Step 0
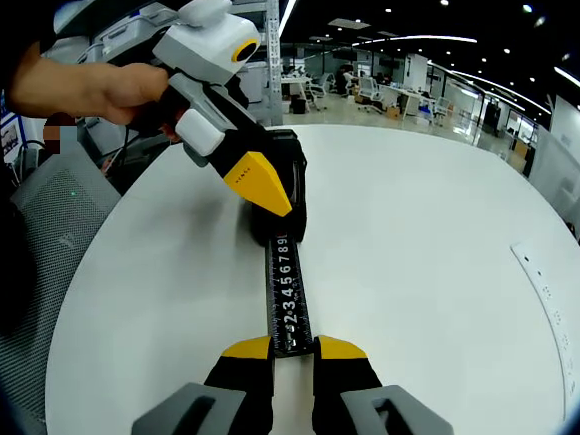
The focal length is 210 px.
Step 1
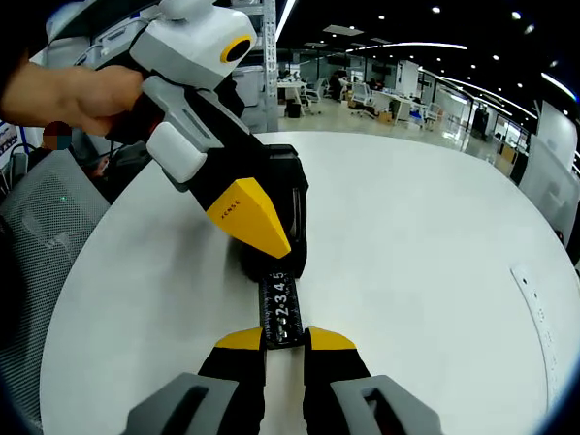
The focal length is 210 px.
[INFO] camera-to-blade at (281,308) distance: 12 cm
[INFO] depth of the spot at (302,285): 15 cm
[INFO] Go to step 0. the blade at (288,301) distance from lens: 12 cm
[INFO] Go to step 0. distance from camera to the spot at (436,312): 12 cm
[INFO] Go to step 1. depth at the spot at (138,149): 89 cm
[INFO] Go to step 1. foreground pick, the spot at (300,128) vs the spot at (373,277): The spot at (373,277)
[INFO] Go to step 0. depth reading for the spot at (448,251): 17 cm
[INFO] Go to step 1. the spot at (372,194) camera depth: 26 cm
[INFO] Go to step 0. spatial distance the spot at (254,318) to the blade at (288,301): 3 cm
